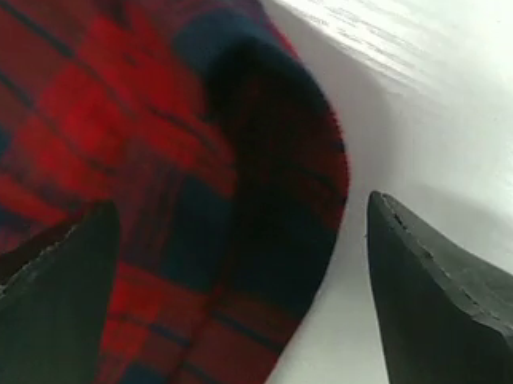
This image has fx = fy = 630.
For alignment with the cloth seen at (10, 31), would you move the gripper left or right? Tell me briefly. Confirmed: left.
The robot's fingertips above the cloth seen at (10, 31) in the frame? No.
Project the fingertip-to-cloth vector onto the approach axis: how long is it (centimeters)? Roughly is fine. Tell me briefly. Roughly 7 cm ahead of the tips.
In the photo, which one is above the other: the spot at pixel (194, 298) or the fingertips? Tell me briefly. In the photo, the fingertips are above the spot at pixel (194, 298).
